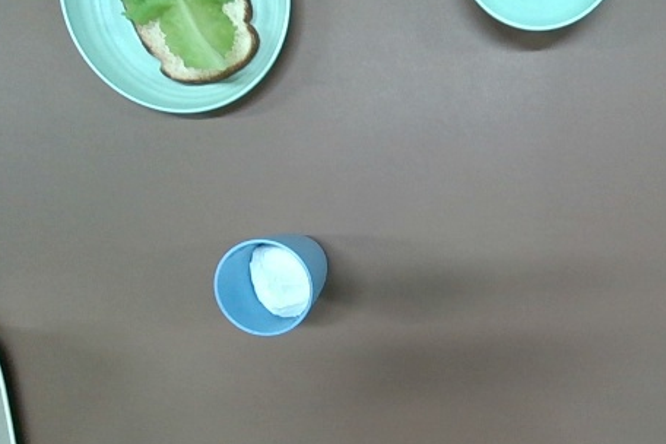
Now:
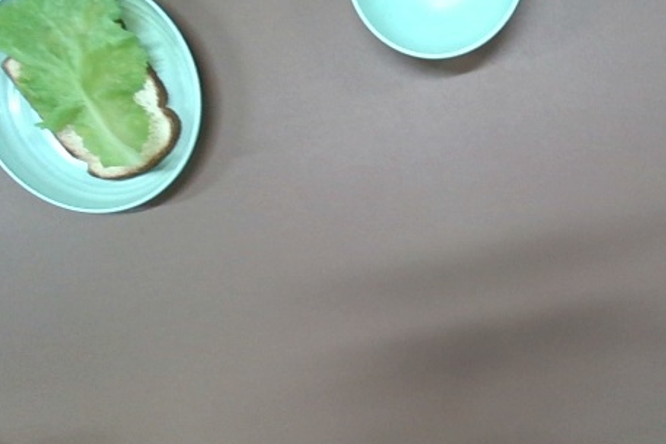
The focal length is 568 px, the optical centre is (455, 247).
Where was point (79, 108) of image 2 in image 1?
[169, 6]
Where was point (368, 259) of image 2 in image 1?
[412, 205]
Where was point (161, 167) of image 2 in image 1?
[232, 80]
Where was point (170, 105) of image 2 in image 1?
[253, 23]
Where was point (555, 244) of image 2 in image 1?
[587, 224]
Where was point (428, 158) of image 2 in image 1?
[488, 122]
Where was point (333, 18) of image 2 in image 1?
out of view
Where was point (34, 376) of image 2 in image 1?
[57, 260]
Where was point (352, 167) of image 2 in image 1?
[415, 116]
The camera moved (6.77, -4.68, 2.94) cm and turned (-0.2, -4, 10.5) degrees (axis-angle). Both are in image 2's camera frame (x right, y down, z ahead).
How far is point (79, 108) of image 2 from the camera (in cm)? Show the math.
Match in image 1: (169, 6)
Lens distortion: small
Without the rotation = (169, 6) rotated by (0.2, 4, -10.5) degrees = (179, 63)
Disparity in x = 179 − 79 = 100 px
Pixels from centre = 179 − 455 = -276 px
Depth = (focal length × move right − pixels from centre × move ahead) ÷ disparity = (568 × 6.77 − (-276) × 2.94) ÷ 100 = (3845.36 − (-811.44)) ÷ 100 = 4656.8 ÷ 100 = 46.6 cm
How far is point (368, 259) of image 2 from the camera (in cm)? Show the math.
Match in image 1: (412, 205)
Lens distortion: small
Without the rotation = (412, 205) rotated by (0.2, 4, -10.5) degrees = (444, 208)
Disparity in x = 444 − 368 = 76 px
Pixels from centre = 444 − 455 = -11 px
Depth = (focal length × move right − pixels from centre × move ahead) ÷ disparity = (568 × 6.77 − (-11) × 2.94) ÷ 76 = (3845.36 − (-32.34)) ÷ 76 = 3877.7 ÷ 76 = 51.0 cm
